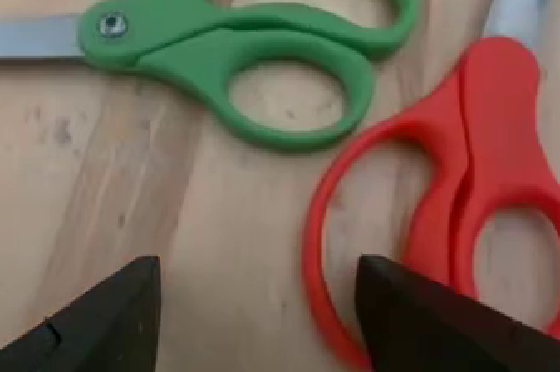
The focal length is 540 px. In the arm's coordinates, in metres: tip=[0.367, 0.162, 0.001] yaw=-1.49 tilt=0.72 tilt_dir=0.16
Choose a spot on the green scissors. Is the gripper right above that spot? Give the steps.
Green scissors: at (157, 32)
Where the gripper would land: (257, 274)
Gap right in the image ≈ -0.021 m
Gap up in the image ≈ 0.050 m
Image right, in the arm's axes = (cos(yaw), sin(yaw)) = (cos(-1.49), sin(-1.49)) = (0.081, -0.997)
Image up, in the arm's axes = (-sin(yaw), cos(yaw)) = (0.997, 0.081)
Move = gap right · image right + gap up · image up = -0.021 · (0.081, -0.997) + 0.050 · (0.997, 0.081) = (0.048, 0.025) m
Goal = tip + move = (0.367, 0.162) + (0.048, 0.025) = (0.415, 0.187) m
Length of the move = √(0.048² + 0.025²) = 0.054 m
Lined up (within 0.02 m)? 0.054 ≥ 0.02, so no
